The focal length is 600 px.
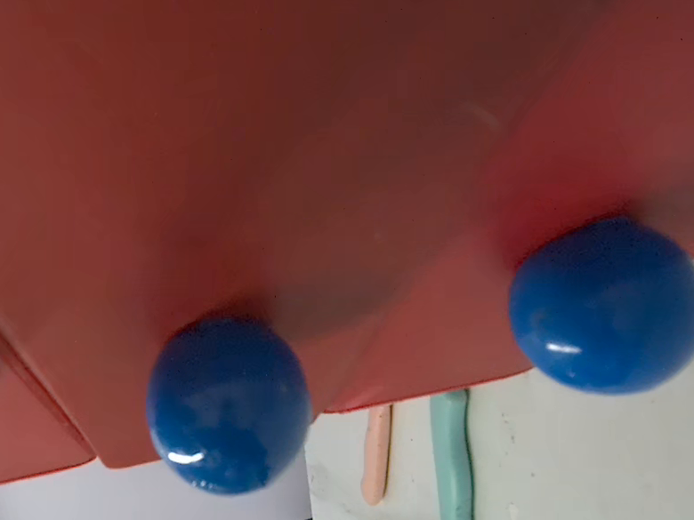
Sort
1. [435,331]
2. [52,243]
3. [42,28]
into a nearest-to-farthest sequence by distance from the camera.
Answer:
1. [42,28]
2. [52,243]
3. [435,331]

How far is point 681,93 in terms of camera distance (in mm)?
90

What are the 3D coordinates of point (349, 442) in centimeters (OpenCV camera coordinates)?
(-0.2, 12.7, 46.1)

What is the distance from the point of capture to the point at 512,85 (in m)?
0.074

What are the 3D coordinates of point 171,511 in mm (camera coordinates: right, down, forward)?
(-199, 271, 651)

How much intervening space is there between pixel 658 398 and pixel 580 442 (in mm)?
38

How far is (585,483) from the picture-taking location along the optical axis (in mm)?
219

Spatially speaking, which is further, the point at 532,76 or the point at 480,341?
the point at 480,341

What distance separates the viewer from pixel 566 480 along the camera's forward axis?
228mm

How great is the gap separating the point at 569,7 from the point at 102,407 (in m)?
0.097

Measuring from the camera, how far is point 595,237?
4.48 inches

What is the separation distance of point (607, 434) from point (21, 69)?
19.8 centimetres

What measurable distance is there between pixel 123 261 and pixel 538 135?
0.175 ft

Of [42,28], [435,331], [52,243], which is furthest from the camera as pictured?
[435,331]

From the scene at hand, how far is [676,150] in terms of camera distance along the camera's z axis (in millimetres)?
104

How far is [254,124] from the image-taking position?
6.2 centimetres

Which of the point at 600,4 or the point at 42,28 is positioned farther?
the point at 600,4

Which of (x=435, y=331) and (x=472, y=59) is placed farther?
(x=435, y=331)

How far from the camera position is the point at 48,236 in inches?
2.58

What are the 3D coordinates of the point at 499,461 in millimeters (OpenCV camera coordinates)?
(55, 76, 266)

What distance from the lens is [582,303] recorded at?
11.1 cm

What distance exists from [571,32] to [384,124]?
19 mm

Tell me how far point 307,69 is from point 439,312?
0.245 ft
